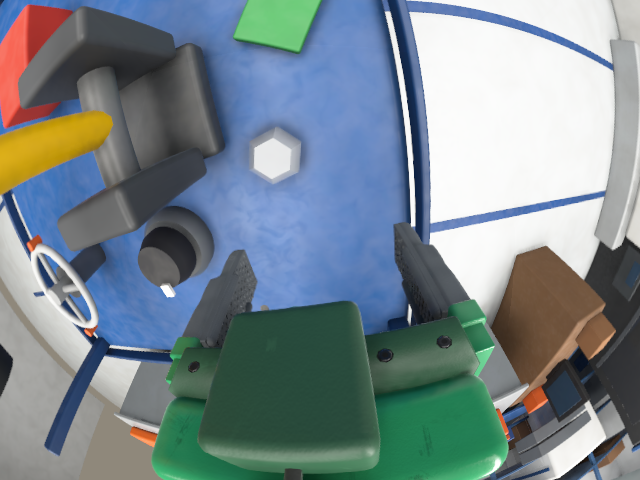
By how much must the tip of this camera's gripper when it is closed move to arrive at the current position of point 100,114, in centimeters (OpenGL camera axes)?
(-20.1, 12.4, 1.6)

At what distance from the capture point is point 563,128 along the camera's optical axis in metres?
0.998

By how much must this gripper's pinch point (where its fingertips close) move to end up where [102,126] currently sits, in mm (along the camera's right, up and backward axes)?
(-196, 111, 13)

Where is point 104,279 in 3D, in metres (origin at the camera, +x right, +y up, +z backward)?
(-0.513, -0.094, -0.427)

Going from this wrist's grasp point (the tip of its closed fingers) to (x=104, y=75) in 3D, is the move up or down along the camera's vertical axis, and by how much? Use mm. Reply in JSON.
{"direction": "up", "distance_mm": 166}

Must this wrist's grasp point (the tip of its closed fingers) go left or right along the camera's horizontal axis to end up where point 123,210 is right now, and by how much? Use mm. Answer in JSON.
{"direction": "left", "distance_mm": 145}

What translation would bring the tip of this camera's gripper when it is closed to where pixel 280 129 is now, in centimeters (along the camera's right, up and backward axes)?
(-5.1, 15.0, -13.4)

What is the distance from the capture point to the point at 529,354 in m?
1.306

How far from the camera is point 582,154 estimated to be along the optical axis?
1.070 meters

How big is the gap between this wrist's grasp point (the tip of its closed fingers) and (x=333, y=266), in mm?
261

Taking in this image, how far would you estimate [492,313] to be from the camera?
183.9cm

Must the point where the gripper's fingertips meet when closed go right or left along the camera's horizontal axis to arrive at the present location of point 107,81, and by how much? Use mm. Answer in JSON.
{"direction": "left", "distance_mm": 204}

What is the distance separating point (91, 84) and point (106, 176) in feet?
0.312

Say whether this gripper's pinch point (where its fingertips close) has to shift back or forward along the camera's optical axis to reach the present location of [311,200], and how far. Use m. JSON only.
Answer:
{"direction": "forward", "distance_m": 0.198}

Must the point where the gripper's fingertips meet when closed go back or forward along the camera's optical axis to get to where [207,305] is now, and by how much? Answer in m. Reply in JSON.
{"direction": "back", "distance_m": 0.049}

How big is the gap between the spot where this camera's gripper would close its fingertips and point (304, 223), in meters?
0.220

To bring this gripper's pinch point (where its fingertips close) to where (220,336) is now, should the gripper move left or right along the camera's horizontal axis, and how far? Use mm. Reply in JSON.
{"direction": "left", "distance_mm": 47}

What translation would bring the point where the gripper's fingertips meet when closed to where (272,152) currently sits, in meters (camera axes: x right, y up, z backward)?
(-0.058, 0.116, -0.126)

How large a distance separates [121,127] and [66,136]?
7.0 centimetres

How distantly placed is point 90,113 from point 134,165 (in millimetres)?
73
